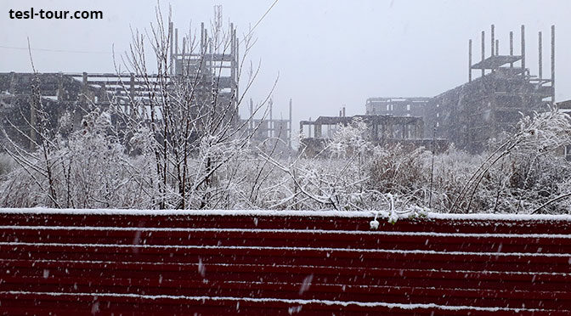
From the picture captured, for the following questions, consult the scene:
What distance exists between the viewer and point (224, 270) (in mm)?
2750

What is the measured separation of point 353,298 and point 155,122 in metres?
3.91

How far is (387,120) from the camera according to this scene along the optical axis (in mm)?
21719

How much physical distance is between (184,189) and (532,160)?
554 centimetres

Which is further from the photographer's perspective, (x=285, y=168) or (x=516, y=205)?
(x=516, y=205)

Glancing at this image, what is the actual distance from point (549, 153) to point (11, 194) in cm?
931

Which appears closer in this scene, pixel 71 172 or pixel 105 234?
pixel 105 234

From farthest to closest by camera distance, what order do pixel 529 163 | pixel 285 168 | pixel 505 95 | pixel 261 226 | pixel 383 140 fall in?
pixel 505 95
pixel 383 140
pixel 529 163
pixel 285 168
pixel 261 226

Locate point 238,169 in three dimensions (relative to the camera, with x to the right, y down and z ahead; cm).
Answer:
(-78, 19, 677)

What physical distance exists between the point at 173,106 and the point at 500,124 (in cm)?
2603

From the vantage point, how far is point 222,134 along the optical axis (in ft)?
18.4

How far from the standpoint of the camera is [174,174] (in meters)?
5.98

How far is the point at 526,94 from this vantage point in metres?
27.8

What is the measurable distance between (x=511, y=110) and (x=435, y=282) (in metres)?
28.1

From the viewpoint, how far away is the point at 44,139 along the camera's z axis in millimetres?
5332

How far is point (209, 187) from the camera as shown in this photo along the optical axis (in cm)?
590

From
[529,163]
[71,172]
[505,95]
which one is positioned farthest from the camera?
[505,95]

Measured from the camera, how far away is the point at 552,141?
19.5 ft

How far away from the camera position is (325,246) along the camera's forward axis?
2.80 m

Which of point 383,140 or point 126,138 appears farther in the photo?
point 383,140

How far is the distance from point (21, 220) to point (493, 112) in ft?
93.8

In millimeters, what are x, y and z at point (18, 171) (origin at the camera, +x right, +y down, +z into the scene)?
(-4302, 212, 6582)

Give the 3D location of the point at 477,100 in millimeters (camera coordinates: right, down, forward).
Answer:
(13584, -4066, 28984)
